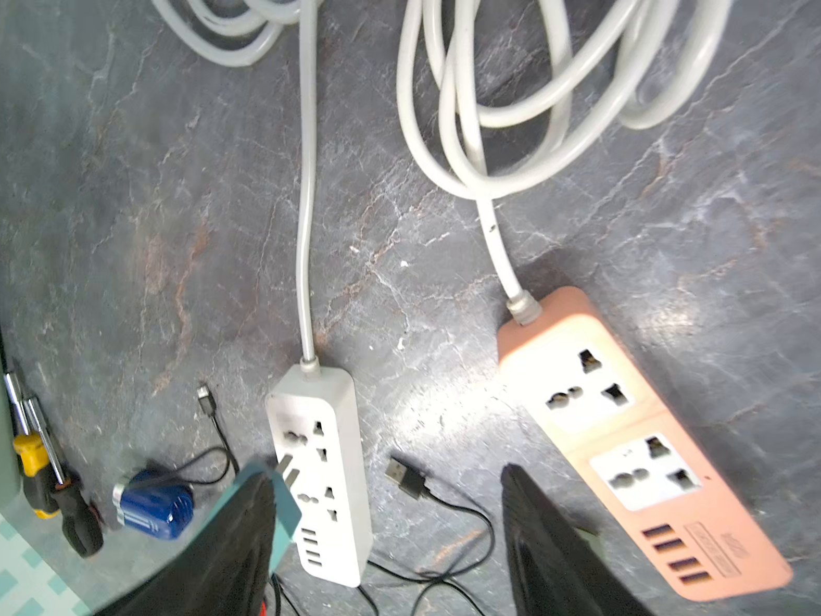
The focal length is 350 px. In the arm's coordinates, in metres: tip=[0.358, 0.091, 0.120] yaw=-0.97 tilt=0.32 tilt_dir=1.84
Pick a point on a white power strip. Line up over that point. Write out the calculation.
White power strip: at (311, 404)
Where the gripper would land: (447, 323)
Gap right in the image: about -0.075 m
Gap up in the image: about -0.048 m
Image right, in the arm's axes = (cos(yaw), sin(yaw)) = (cos(-0.97), sin(-0.97)) = (0.565, -0.825)
Image up, in the arm's axes = (-sin(yaw), cos(yaw)) = (0.825, 0.565)
Move = gap right * image right + gap up * image up = -0.075 * (0.565, -0.825) + (-0.048) * (0.825, 0.565) = (-0.082, 0.035) m
Goal = tip + move = (0.358, 0.091) + (-0.082, 0.035) = (0.276, 0.126) m
Distance to move = sqrt((-0.082)^2 + 0.035^2) = 0.089 m
Lined up before moving (within 0.02 m)? 0.089 >= 0.02, so no
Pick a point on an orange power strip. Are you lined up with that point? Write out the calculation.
Orange power strip: at (585, 391)
Where the gripper would land: (447, 323)
Gap right in the image: about 0.067 m
Gap up in the image: about -0.010 m
Image right, in the arm's axes = (cos(yaw), sin(yaw)) = (cos(-0.97), sin(-0.97)) = (0.565, -0.825)
Image up, in the arm's axes = (-sin(yaw), cos(yaw)) = (0.825, 0.565)
Move = gap right * image right + gap up * image up = 0.067 * (0.565, -0.825) + (-0.010) * (0.825, 0.565) = (0.030, -0.061) m
Goal = tip + move = (0.358, 0.091) + (0.030, -0.061) = (0.388, 0.030) m
Distance to move = sqrt(0.030^2 + (-0.061)^2) = 0.068 m
Lined up (within 0.02 m)? 0.068 >= 0.02, so no
